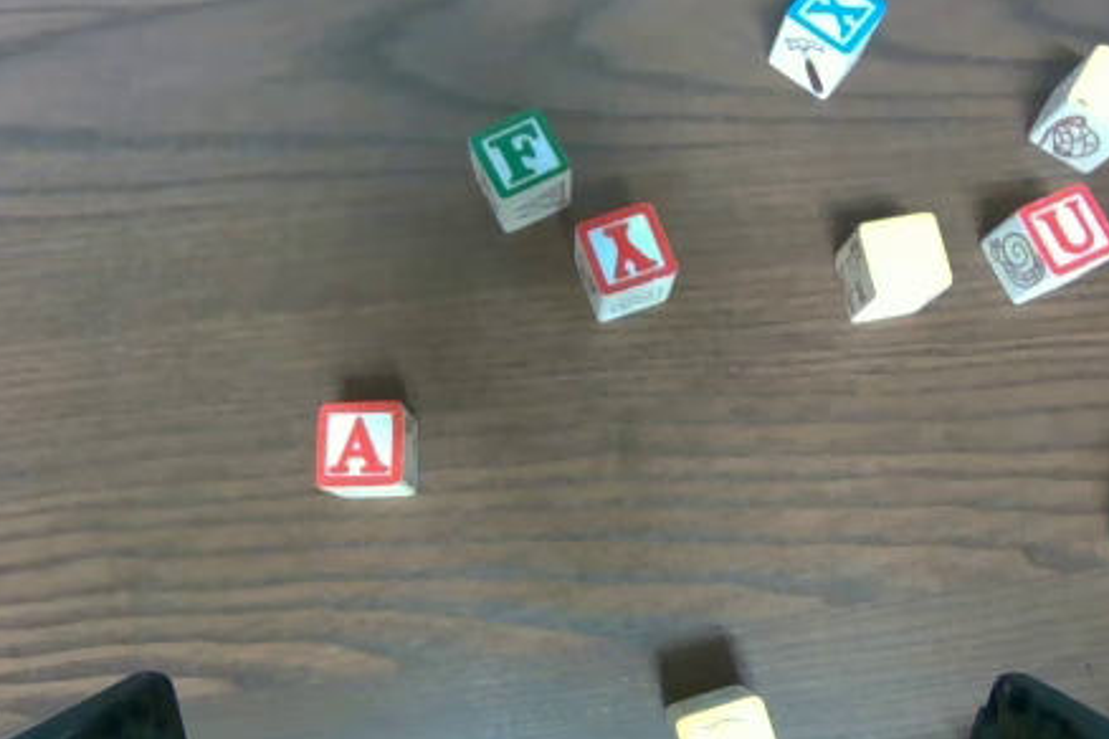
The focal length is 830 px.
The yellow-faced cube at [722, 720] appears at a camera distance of 27.2 centimetres.
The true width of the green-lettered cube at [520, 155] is 3.4 centimetres.
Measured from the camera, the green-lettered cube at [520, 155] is 31.1 centimetres away.
